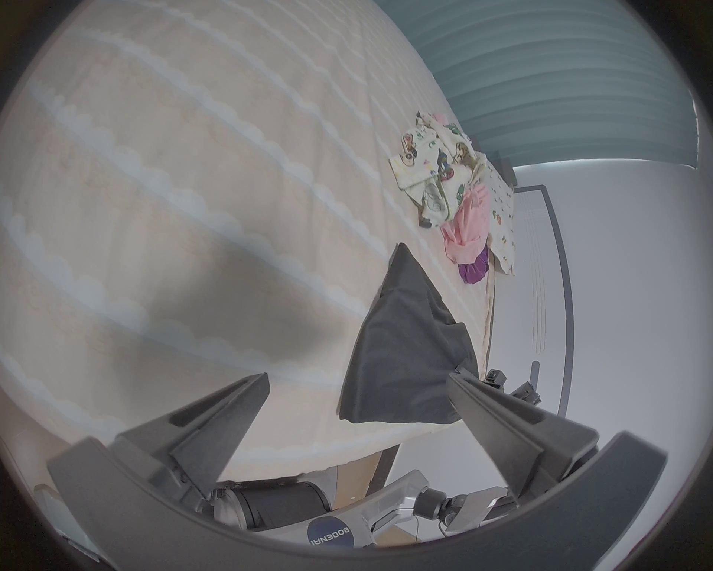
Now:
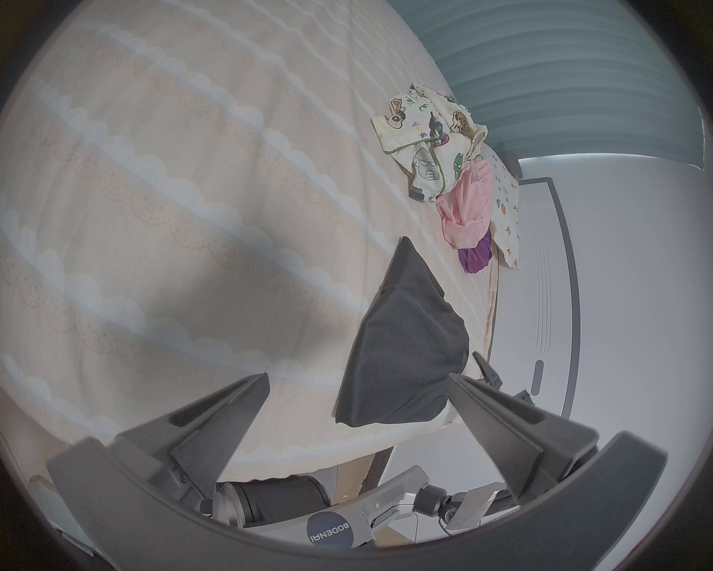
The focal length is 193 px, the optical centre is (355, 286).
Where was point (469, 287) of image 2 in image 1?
[467, 295]
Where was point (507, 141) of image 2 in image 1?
[502, 150]
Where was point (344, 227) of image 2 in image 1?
[374, 262]
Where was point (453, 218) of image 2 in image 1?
[454, 238]
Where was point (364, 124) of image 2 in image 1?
[384, 165]
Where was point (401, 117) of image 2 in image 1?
[413, 154]
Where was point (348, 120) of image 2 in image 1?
[372, 165]
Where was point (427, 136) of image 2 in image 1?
[435, 173]
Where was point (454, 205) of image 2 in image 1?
[456, 227]
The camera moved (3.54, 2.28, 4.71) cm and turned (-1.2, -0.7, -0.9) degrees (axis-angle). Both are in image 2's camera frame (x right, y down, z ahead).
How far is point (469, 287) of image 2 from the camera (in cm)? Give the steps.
Same point in image 1: (467, 295)
Lens distortion: too large to triangulate
Depth by eye ≈ 51.6 cm
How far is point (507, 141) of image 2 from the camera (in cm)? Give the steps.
Same point in image 1: (502, 150)
Lens distortion: too large to triangulate
Depth by eye ≈ 102.5 cm
